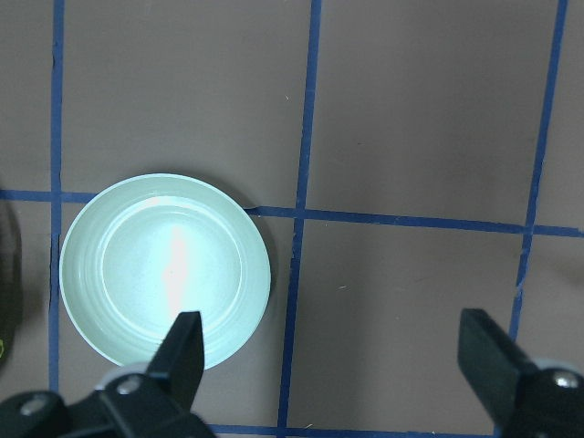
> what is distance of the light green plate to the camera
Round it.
0.42 m
